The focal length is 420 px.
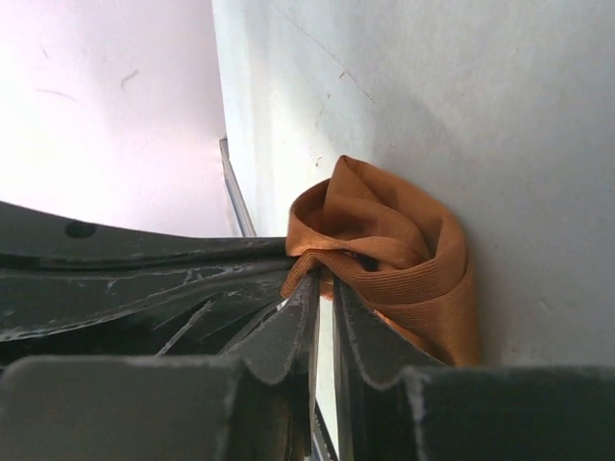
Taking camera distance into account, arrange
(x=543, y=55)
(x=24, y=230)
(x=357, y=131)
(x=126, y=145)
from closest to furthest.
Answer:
(x=543, y=55), (x=24, y=230), (x=357, y=131), (x=126, y=145)

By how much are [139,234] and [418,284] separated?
3.82 inches

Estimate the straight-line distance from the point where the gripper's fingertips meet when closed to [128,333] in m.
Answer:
0.073

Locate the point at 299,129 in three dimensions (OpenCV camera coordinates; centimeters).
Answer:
(-0.4, -6.0, 24.6)

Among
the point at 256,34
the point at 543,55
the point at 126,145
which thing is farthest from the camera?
the point at 126,145

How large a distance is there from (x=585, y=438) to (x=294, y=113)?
0.239 meters

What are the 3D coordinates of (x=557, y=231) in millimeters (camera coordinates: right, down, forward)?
(52, 0, 83)

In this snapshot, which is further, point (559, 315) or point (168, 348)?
point (168, 348)

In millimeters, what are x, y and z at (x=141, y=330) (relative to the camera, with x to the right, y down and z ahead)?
(-59, 36, 150)

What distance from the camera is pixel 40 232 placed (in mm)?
139

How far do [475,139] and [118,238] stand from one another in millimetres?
119

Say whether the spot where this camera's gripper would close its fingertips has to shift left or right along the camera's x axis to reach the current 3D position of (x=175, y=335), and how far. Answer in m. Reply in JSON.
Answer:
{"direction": "left", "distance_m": 0.055}

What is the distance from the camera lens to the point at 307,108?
0.224 m

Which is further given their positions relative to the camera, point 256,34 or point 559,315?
point 256,34

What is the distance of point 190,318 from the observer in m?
0.151

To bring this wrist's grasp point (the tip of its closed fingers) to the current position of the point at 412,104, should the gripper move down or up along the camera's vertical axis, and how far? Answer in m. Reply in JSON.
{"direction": "up", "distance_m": 0.056}

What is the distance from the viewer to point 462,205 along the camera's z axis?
0.366 ft

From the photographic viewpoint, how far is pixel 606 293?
75 mm

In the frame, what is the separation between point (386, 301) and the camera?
115 mm

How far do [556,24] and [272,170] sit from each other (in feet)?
0.925

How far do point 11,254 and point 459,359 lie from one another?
137mm

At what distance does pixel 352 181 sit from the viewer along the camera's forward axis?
14.6cm

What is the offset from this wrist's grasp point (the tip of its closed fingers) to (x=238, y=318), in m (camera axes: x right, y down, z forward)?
(-0.033, 0.016, 0.010)

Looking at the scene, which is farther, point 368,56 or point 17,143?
point 17,143

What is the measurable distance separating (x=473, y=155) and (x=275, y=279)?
0.260 feet

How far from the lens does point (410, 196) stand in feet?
0.424

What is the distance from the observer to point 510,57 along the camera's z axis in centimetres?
8.5
